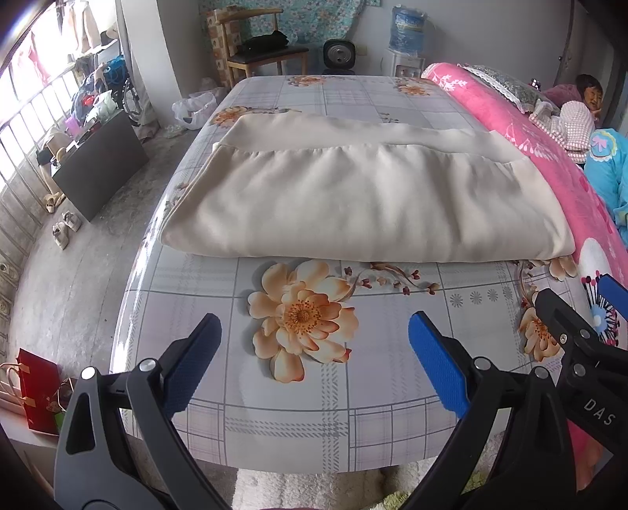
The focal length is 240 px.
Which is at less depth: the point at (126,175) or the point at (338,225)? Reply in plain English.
Of the point at (126,175) and the point at (338,225), the camera is closer to the point at (338,225).
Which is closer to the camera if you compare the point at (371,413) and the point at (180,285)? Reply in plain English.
Between the point at (371,413) and the point at (180,285), the one closer to the camera is the point at (371,413).
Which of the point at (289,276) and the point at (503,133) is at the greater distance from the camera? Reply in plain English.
Between the point at (289,276) and the point at (503,133), the more distant from the lens is the point at (503,133).
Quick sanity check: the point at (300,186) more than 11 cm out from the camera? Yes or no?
yes
